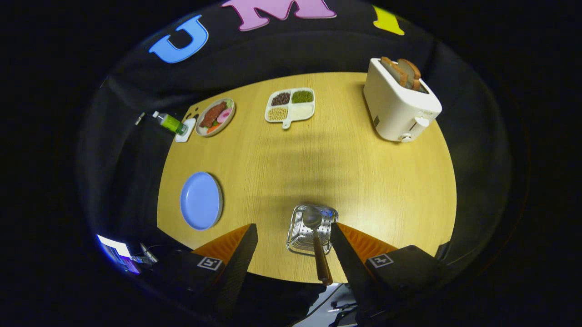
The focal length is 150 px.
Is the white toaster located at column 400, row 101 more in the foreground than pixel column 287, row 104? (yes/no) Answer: yes
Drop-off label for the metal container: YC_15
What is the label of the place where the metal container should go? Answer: The metal container should go to the place labelled YC_15.
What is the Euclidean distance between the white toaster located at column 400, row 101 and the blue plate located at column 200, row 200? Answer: 59.9 cm
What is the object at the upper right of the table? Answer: A toaster with bread in it.
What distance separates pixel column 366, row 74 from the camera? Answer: 41.8 cm
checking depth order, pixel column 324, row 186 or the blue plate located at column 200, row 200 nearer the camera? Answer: pixel column 324, row 186
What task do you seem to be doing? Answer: I seem to be preparing food, using a utensil at a small metal container on the table.
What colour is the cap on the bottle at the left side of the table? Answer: The bottle's cap is green.
